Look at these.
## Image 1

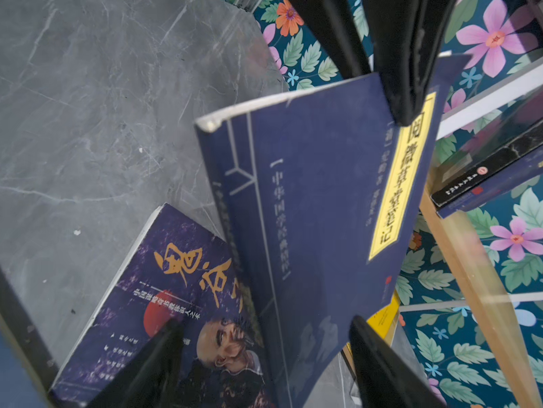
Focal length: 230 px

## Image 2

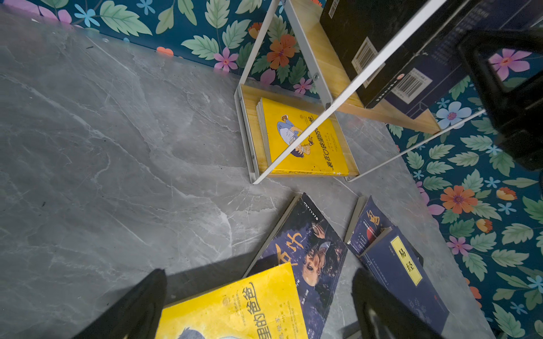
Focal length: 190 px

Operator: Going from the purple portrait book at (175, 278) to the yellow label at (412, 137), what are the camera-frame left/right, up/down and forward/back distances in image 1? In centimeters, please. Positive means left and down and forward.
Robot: [-16.0, -10.2, -10.3]
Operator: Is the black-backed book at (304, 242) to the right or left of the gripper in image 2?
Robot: right
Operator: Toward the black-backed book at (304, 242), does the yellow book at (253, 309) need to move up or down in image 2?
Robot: up
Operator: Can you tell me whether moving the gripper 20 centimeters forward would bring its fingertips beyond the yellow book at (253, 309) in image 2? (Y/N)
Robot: Y.
